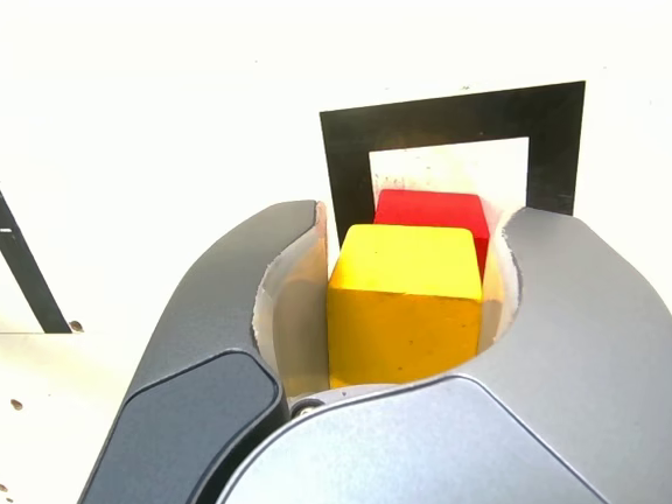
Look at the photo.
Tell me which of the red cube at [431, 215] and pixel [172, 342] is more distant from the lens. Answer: red cube at [431, 215]
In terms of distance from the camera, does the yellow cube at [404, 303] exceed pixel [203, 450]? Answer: yep
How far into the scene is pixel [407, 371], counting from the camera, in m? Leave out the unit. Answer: 0.118
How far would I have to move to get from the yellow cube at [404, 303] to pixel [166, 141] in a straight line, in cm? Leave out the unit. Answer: 14.1
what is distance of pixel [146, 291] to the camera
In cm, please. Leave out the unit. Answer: 24.1
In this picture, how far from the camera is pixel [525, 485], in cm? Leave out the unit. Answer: 5.0
